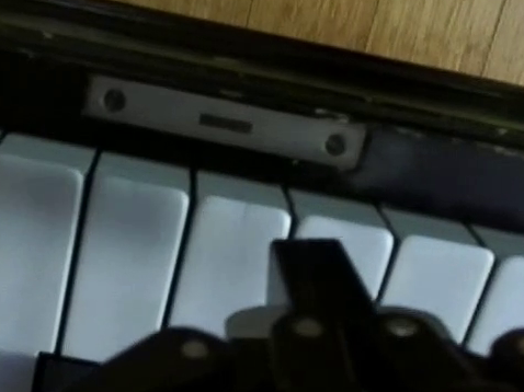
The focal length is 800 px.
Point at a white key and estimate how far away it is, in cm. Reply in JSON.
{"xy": [137, 200], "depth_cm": 18.1}
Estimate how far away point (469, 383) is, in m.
0.105
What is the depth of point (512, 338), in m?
0.123
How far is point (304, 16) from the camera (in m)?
0.880
